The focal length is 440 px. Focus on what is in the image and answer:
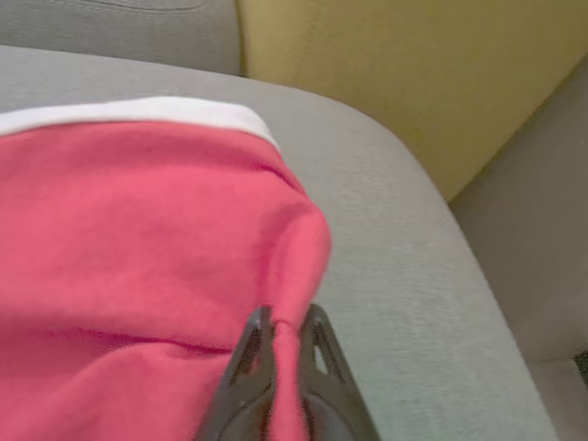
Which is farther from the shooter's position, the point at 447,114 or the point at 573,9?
the point at 447,114

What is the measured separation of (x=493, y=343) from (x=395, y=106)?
268mm

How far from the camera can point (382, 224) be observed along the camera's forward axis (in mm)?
262

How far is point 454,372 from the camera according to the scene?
8.17 inches

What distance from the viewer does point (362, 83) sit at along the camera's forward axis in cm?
41.6

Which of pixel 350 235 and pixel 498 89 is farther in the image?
pixel 498 89

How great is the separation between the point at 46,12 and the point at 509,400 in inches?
16.21

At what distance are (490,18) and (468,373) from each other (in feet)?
1.002

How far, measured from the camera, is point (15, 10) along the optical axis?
1.124ft

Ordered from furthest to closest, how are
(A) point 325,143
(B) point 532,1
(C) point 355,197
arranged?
(B) point 532,1, (A) point 325,143, (C) point 355,197

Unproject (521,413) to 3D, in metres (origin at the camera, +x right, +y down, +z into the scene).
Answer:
(0.113, 0.096, 0.210)

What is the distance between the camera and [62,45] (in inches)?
14.18

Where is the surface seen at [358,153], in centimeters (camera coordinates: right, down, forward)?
(4.4, -4.5, 31.1)

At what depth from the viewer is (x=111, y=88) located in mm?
270

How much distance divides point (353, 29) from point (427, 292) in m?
0.239

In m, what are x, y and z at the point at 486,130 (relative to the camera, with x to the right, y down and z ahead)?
(0.204, -0.094, 0.489)

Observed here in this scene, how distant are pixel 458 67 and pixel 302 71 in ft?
0.459

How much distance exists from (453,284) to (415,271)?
27 millimetres

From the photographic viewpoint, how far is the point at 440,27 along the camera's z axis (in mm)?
384

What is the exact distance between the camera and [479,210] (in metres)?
0.579

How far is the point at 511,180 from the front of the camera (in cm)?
53.8

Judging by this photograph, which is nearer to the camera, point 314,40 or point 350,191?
point 350,191

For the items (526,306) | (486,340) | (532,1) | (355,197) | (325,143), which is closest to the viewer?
(486,340)
